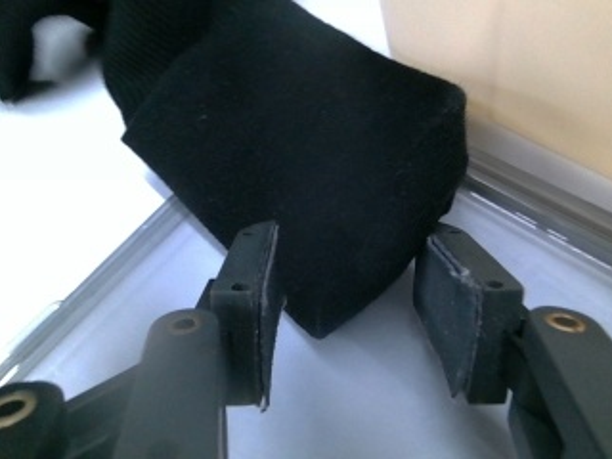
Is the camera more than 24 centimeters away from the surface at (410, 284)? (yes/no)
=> no
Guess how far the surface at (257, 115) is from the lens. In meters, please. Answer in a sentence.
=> The surface at (257, 115) appears at a camera distance of 0.129 meters.
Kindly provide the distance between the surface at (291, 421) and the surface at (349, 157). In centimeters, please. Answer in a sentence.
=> The real-world distance between the surface at (291, 421) and the surface at (349, 157) is approximately 7.1 centimeters.
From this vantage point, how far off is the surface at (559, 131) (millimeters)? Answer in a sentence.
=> The surface at (559, 131) has a depth from the camera of 114 millimeters.
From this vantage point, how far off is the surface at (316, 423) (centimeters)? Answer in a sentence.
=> From the viewpoint of this photo, the surface at (316, 423) is 10.8 centimeters away.
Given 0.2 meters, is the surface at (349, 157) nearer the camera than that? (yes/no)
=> yes
